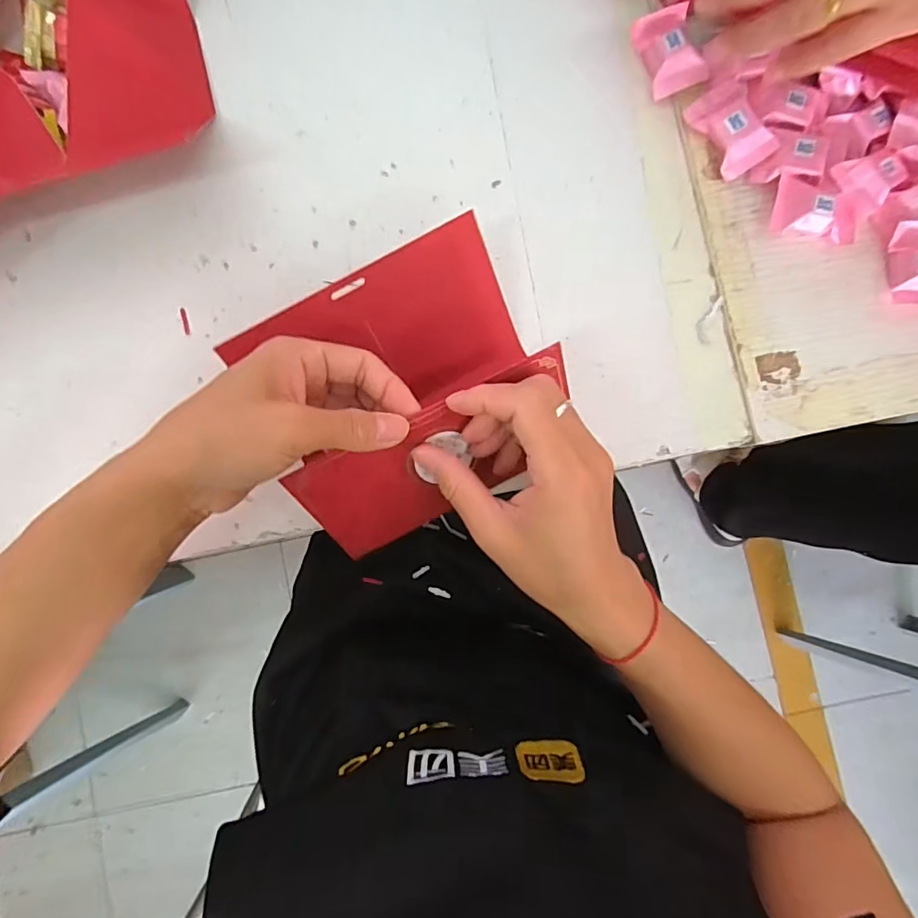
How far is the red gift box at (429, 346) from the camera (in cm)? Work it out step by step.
Opposite edges: (284, 490), (558, 343)
True size ≈ 17.4 cm
Apparent size = √((558 − 284)² + (490 − 343)²) = 311 px
Focal length ≈ 520 px
Distance from the camera = focal length × true size / apparent size = 520 × 17.4 / 311 = 29.1 cm
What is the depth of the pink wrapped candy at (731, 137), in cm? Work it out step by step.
Opposite edges: (707, 90), (758, 165)
True size ≈ 5.6 cm
Apparent size = √((758 − 707)² + (165 − 90)²) = 91 px
Distance from the camera = focal length × true size / apparent size = 520 × 5.6 / 91 = 32.0 cm
